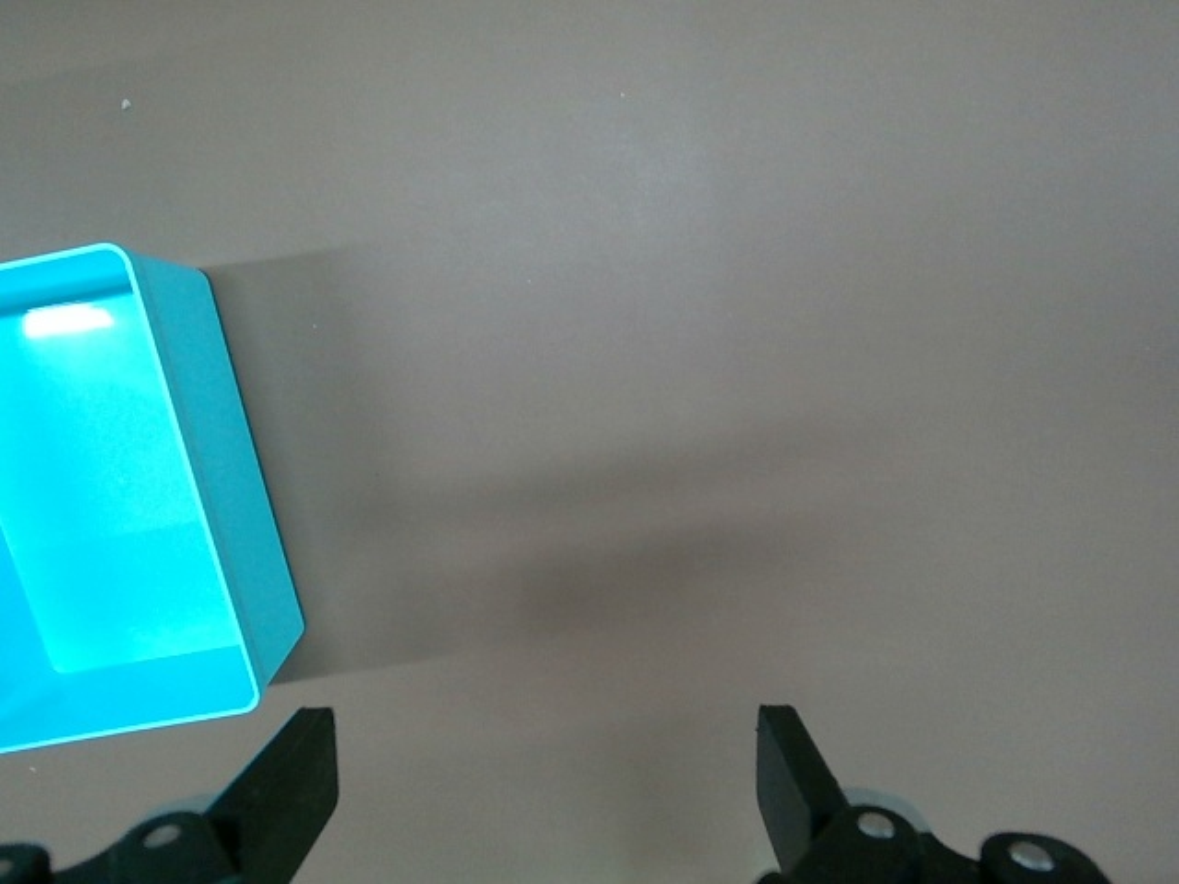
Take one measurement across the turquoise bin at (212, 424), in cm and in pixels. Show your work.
Physical size ≈ 32.6 cm
Edges: (151, 258), (151, 728)
Size in the image = 728 − 258 = 470 px
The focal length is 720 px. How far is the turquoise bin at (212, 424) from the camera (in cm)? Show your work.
Distance from the camera = focal length × physical size / size in the image = 720 × 32.6 / 470 = 49.9 cm
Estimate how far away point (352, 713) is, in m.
0.604
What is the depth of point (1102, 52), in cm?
48.9
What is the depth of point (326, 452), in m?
0.557
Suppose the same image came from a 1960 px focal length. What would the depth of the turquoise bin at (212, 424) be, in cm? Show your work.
Distance from the camera = focal length × physical size / size in the image = 1960 × 32.6 / 470 = 135.9 cm
